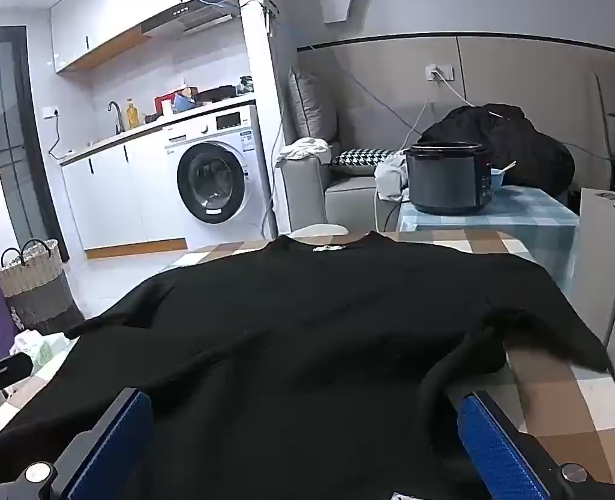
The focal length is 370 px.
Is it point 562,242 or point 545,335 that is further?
point 562,242

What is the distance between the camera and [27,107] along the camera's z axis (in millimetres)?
2589

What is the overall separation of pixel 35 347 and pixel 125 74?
2.972 metres

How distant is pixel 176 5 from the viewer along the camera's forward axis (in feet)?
7.511

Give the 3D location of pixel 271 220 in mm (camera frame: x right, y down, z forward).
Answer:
(-237, -196, 2430)

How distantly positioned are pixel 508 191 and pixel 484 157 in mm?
419

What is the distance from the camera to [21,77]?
2.450m

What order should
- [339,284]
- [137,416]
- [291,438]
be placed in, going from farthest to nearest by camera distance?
[339,284]
[291,438]
[137,416]

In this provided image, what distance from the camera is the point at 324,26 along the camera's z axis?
2652 mm

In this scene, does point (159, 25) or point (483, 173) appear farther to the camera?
point (159, 25)

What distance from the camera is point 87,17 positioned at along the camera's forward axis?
254.4 centimetres

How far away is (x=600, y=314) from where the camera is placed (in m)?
0.601

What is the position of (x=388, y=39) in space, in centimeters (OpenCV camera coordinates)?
(65.3, -172.7, 259.4)

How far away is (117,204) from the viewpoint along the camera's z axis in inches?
113.15

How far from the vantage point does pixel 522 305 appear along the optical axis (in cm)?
37.5

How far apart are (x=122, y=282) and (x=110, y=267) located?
1.656 ft

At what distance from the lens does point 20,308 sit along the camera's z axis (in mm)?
1415

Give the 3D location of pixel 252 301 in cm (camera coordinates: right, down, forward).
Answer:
(-7.4, 6.8, 48.7)

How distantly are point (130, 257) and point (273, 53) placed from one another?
1992 millimetres

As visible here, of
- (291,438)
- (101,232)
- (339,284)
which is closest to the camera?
(291,438)

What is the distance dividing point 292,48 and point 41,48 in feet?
8.620

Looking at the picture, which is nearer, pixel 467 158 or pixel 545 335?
pixel 545 335

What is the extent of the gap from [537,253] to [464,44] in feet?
7.556
